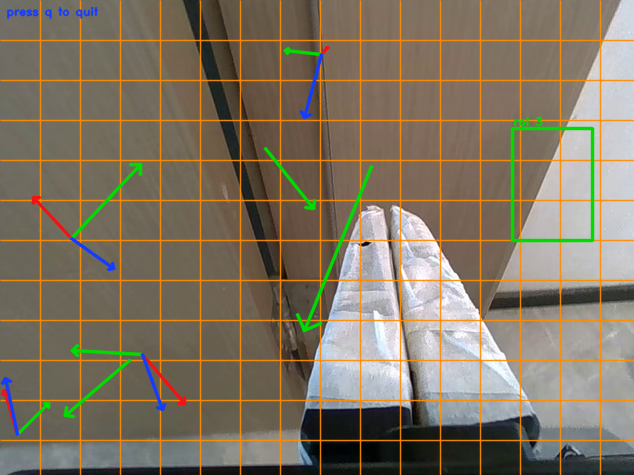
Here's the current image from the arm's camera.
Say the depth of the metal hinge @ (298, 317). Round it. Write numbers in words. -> Fifty-six centimetres
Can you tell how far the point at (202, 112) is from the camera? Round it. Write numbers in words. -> Twenty-eight centimetres
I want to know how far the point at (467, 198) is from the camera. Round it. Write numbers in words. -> Thirty-seven centimetres
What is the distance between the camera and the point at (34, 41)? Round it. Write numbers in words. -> Twenty-two centimetres
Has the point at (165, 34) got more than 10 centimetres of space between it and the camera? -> Yep
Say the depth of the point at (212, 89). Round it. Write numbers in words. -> Thirty centimetres
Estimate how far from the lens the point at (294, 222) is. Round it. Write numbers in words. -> Forty-two centimetres
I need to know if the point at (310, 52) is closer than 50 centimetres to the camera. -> Yep
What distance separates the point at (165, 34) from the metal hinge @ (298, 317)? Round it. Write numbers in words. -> Thirty-nine centimetres
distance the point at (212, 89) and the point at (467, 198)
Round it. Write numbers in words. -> Twenty-three centimetres
